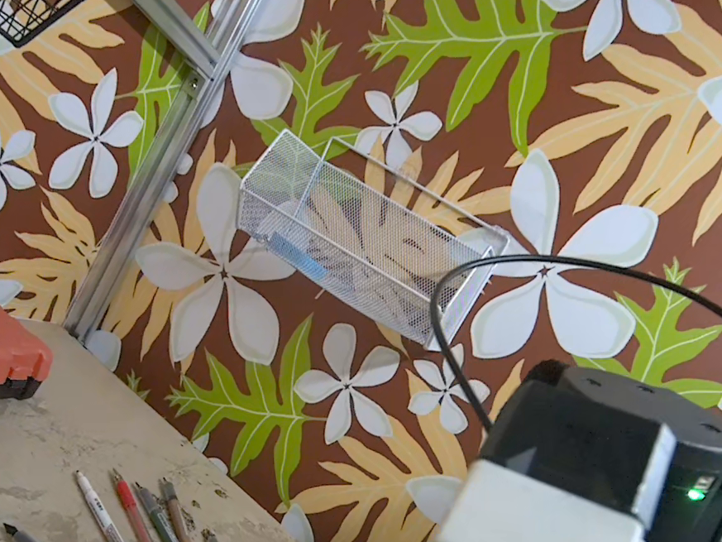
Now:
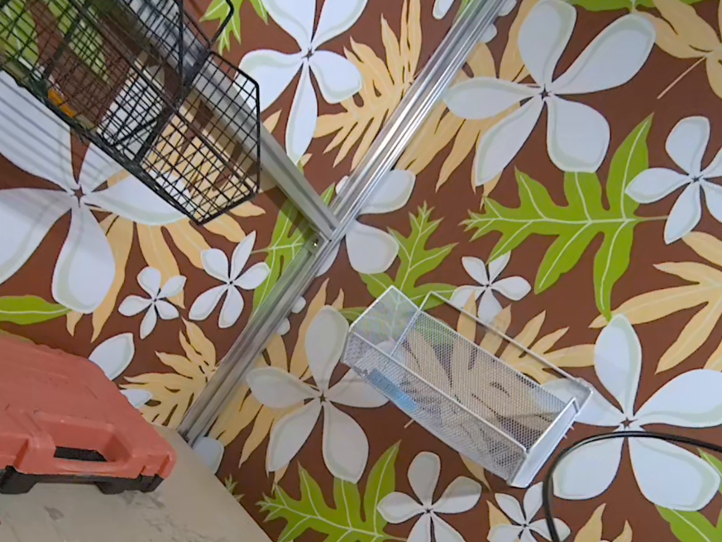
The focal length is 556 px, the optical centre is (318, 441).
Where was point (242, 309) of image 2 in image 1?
[117, 173]
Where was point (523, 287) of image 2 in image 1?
[434, 124]
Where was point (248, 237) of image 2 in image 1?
[108, 77]
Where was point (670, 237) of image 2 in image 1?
[589, 53]
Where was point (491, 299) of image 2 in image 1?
[400, 141]
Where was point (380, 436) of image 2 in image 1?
[290, 310]
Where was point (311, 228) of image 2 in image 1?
[186, 64]
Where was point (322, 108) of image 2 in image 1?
out of view
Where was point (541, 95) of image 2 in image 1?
out of view
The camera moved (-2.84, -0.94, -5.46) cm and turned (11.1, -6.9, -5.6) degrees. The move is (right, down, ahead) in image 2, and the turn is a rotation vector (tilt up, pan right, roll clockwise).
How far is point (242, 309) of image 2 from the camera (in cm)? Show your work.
Same point in image 1: (117, 173)
Lens distortion: small, but non-square pixels can throw off triangulation
Estimated depth ≈ 87.5 cm
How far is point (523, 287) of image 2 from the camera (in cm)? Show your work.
Same point in image 1: (434, 124)
Lens distortion: small, but non-square pixels can throw off triangulation
Estimated depth ≈ 75.2 cm
